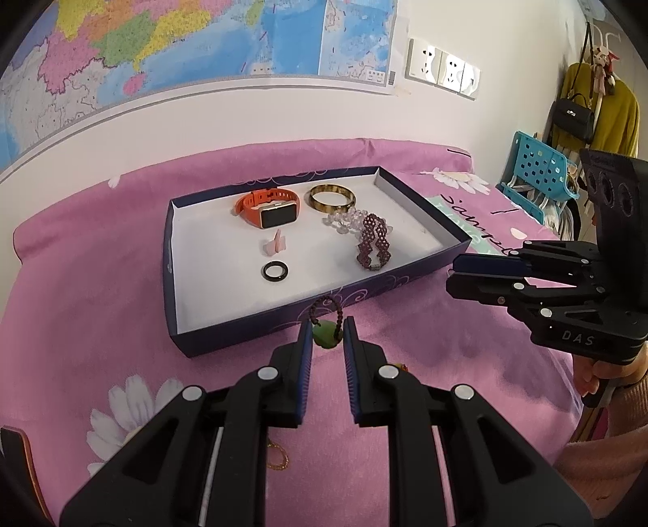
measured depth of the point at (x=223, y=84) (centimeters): 26.5
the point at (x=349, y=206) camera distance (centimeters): 29.9
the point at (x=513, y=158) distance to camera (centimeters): 66.9
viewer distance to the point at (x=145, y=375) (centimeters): 13.3
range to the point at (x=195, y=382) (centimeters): 14.0
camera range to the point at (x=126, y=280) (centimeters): 19.1
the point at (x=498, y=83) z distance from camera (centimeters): 43.4
